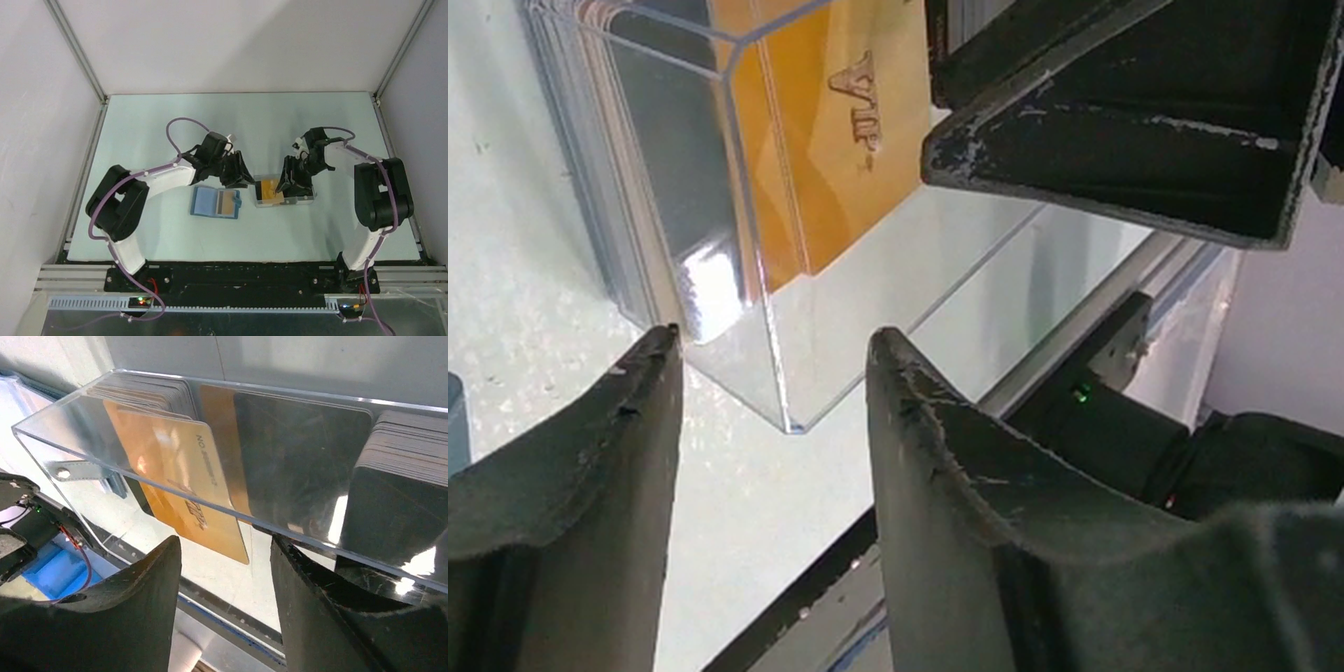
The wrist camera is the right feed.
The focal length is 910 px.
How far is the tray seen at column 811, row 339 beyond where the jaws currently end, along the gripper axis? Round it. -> about 0.09 m
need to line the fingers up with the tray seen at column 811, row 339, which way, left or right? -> right
